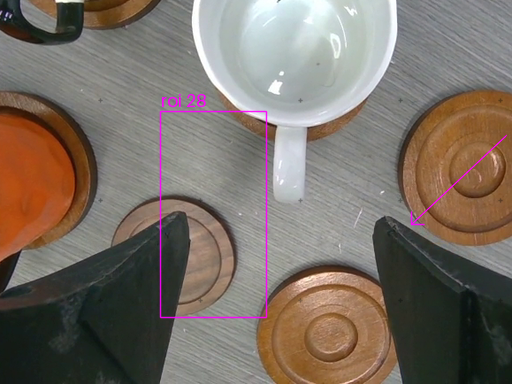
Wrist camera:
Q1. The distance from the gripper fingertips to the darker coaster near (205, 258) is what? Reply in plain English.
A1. The distance from the fingertips to the darker coaster near (205, 258) is 14.4 centimeters.

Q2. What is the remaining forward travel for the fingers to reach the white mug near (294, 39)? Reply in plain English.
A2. The remaining forward travel before the fingers are even with the white mug near (294, 39) is 14.2 centimeters.

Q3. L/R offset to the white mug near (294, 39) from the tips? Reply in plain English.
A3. With respect to the gripper tips, the lateral displacement of the white mug near (294, 39) is 0.7 centimeters right.

